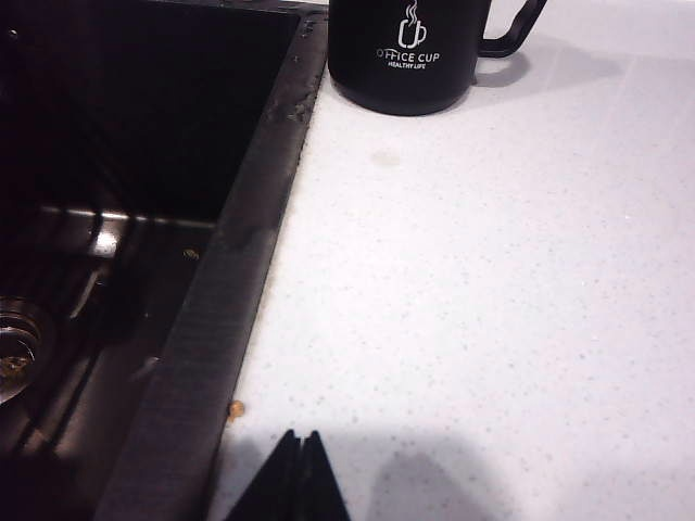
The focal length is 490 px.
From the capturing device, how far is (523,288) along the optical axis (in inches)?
7.28

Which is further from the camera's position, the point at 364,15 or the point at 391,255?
the point at 364,15

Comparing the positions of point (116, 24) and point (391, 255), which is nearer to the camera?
point (391, 255)

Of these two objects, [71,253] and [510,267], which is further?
[71,253]

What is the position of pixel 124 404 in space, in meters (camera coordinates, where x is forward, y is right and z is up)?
(0.350, -0.162, -0.103)

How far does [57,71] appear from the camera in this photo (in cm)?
39.2

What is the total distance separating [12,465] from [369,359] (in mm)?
292

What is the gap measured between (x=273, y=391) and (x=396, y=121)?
6.71 inches

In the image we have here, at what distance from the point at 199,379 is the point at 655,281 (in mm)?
170

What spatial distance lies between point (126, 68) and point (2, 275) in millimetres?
210

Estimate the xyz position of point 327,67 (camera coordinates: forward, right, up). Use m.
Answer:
(0.303, -0.016, 0.117)

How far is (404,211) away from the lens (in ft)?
0.70

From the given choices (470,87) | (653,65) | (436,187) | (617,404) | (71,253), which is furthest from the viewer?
(71,253)

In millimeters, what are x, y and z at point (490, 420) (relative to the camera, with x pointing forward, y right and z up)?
(146, 40, -48)

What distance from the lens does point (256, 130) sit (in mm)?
240

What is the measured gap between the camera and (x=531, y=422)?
14.7 centimetres

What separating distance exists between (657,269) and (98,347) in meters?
0.37

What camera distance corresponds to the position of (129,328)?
39.8cm

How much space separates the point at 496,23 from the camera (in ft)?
1.23

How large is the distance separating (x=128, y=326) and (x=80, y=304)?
0.05 m

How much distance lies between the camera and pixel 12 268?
1.424 feet

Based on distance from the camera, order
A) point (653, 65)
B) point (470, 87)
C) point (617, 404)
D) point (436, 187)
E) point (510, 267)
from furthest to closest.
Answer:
point (653, 65)
point (470, 87)
point (436, 187)
point (510, 267)
point (617, 404)

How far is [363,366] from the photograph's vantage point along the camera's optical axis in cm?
15.7
